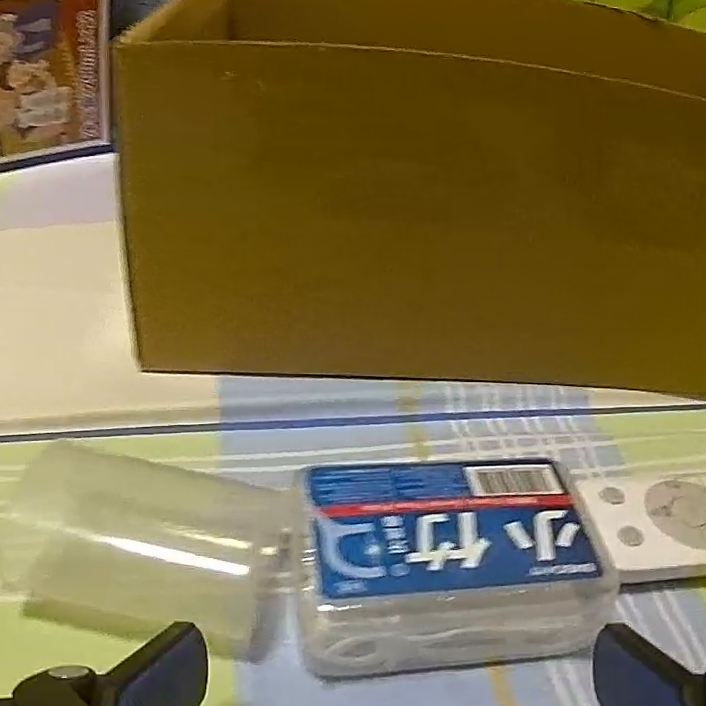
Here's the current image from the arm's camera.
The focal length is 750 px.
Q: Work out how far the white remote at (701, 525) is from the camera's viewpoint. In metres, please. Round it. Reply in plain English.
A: The distance between the lens and the white remote at (701, 525) is 0.23 m.
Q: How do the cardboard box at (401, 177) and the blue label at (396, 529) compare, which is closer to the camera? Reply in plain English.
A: The cardboard box at (401, 177) and the blue label at (396, 529) differ in depth, and the closer of them is the blue label.
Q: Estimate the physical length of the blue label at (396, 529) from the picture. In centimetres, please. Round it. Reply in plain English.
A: At full length, the blue label at (396, 529) measures close to 7 cm.
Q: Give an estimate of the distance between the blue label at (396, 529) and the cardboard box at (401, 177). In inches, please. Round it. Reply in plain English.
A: The straight-line distance between the blue label at (396, 529) and the cardboard box at (401, 177) is 4 in.
